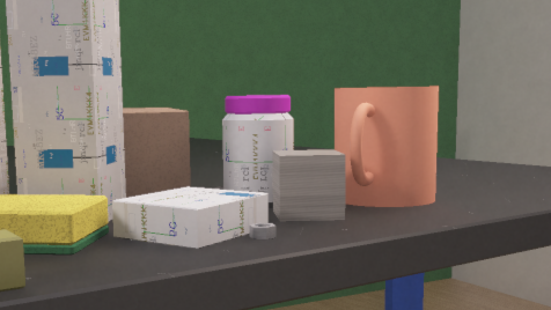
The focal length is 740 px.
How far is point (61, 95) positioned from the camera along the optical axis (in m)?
0.53

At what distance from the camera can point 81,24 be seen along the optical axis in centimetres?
52.7

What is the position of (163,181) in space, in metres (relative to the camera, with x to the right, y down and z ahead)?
(-0.099, 0.023, 0.645)

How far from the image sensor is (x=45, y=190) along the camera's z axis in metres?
0.54

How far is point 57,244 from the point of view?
1.463 ft

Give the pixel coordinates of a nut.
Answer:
[262, 230]

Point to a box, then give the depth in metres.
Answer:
(189,216), 0.463 metres

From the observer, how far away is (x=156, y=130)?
640 mm

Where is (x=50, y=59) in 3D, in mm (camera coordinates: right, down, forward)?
(-164, -70, 531)

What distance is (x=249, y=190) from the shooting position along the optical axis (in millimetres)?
618

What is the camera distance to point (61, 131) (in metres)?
0.54

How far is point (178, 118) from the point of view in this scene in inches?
25.37
